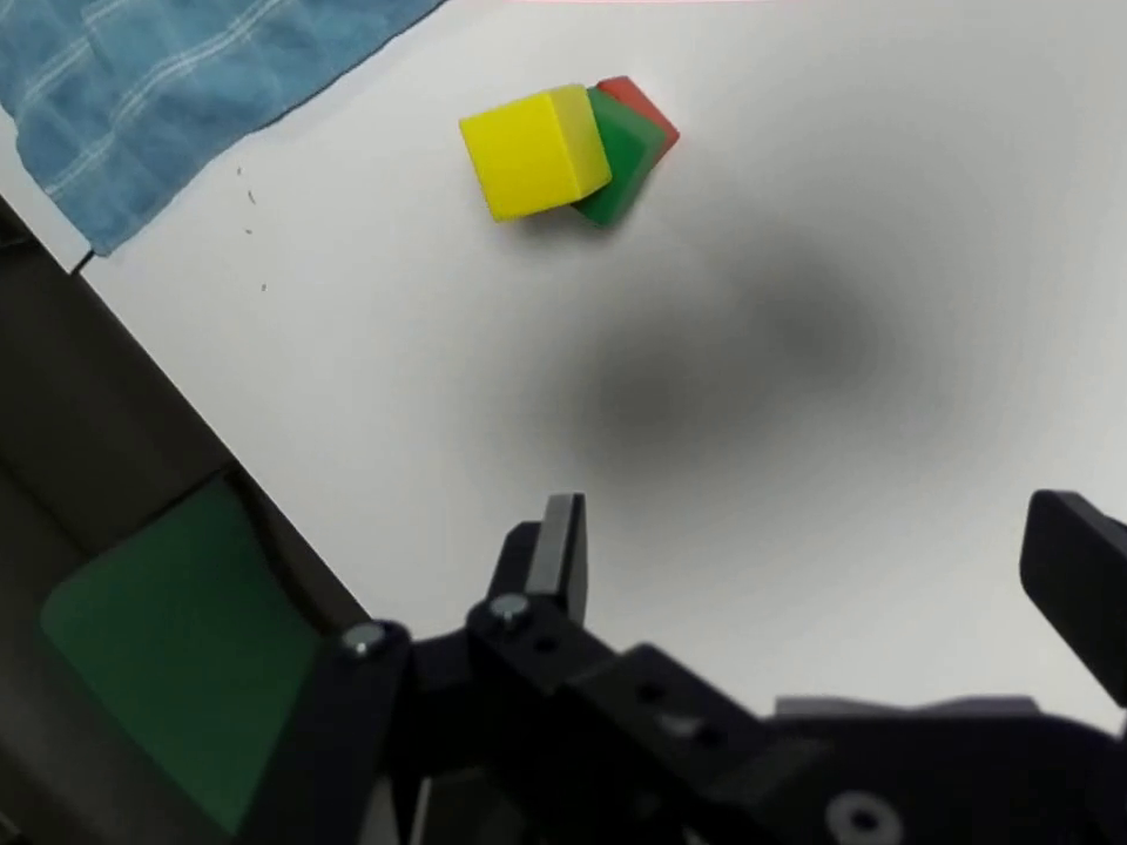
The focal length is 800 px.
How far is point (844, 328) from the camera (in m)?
0.518
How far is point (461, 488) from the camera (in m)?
0.672
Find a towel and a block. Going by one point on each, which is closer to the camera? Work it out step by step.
Towel: pixel (133, 83), depth ≈ 57.1 cm
Block: pixel (535, 148), depth ≈ 36.8 cm
Comparison: 36.8 < 57.1
Closer: block
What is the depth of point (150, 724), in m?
0.945
